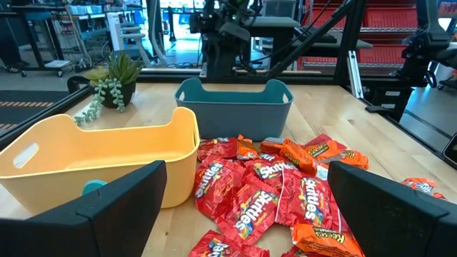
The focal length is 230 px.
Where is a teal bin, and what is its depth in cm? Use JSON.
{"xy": [248, 113], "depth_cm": 37.5}
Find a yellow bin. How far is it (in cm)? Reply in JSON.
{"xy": [75, 155], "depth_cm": 34.1}
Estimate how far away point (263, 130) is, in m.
0.399
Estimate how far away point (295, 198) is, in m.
0.265
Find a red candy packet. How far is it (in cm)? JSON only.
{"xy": [246, 220], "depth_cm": 25.2}
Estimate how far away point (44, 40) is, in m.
3.323
